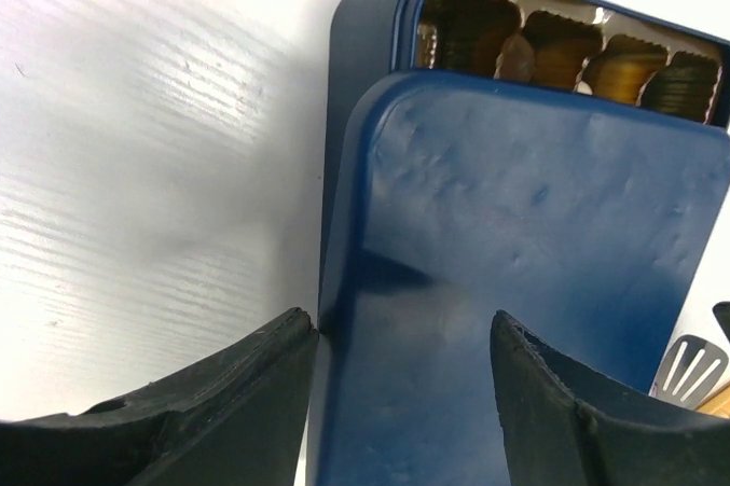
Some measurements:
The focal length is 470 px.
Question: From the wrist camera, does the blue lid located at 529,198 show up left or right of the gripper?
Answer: right

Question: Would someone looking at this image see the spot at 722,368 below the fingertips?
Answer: yes

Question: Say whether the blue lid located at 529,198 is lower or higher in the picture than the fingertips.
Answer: higher

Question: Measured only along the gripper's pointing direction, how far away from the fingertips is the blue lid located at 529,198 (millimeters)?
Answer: 37

